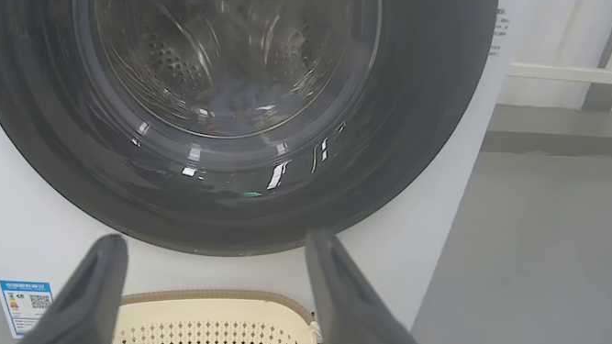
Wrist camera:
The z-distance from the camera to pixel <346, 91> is 46.7 cm.
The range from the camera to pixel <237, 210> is 46.8 cm.
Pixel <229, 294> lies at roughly 55.0 cm from the camera.
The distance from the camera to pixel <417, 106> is 43.7 cm.
